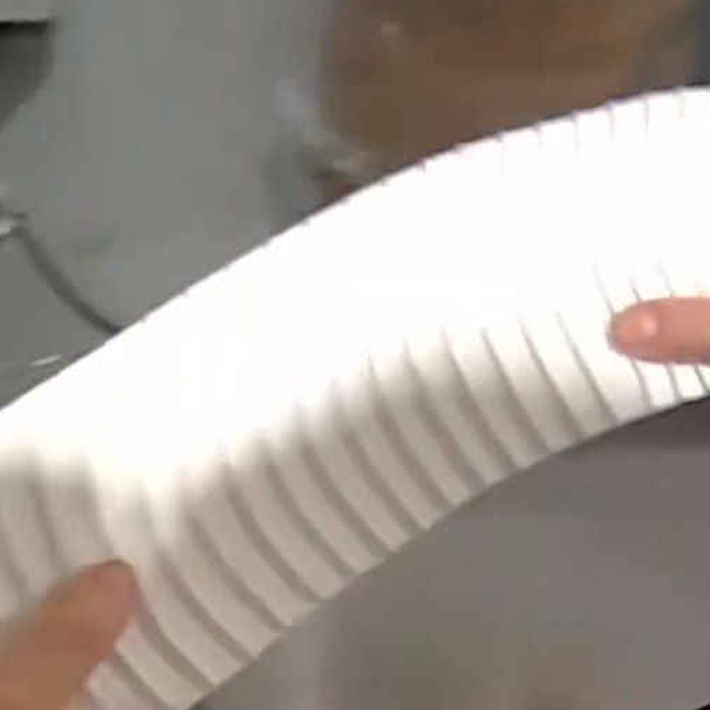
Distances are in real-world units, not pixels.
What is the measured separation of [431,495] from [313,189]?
1832 mm

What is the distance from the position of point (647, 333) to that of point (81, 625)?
0.227 m

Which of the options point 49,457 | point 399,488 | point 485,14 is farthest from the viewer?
point 485,14

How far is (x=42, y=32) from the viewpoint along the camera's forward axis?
276.4cm

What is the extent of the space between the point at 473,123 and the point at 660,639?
1.296 m

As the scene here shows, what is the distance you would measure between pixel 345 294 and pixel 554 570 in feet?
1.074

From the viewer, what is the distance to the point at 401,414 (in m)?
0.373

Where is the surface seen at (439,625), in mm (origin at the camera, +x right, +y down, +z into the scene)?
(52, 168, 637)

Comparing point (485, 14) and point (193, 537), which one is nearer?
point (193, 537)

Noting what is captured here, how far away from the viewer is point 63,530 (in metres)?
0.332

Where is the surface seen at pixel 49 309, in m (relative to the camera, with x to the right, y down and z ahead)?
(-0.574, -0.076, 2.035)

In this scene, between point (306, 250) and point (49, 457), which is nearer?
point (49, 457)

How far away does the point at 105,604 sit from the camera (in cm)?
32.0

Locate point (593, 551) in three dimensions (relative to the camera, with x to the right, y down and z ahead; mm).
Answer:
(147, 122, 641)

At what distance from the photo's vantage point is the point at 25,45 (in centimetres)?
271.1

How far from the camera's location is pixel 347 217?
0.382 meters

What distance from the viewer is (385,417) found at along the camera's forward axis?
37.0 centimetres

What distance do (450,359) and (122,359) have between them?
114mm

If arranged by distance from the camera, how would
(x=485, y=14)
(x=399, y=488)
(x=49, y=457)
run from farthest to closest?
1. (x=485, y=14)
2. (x=399, y=488)
3. (x=49, y=457)

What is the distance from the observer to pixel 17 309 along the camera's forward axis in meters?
2.001

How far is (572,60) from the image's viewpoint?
1.714m

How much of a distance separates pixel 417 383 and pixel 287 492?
0.200 feet
